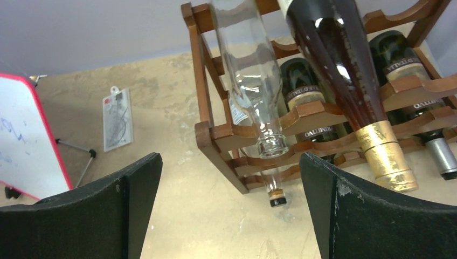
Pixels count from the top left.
If the camera had to face away from the dark labelled bottle at column 302, row 91, which way would it rotate, right or left? -> Left
Cutting the print down the middle and keeping only the left piece, would you still have most of the dark labelled bottle at column 302, row 91? -> No
Which way, left or right, should a helper shove the black cap at column 276, row 202, as seen by the camera, so the gap between it and the gripper grows? -> Right
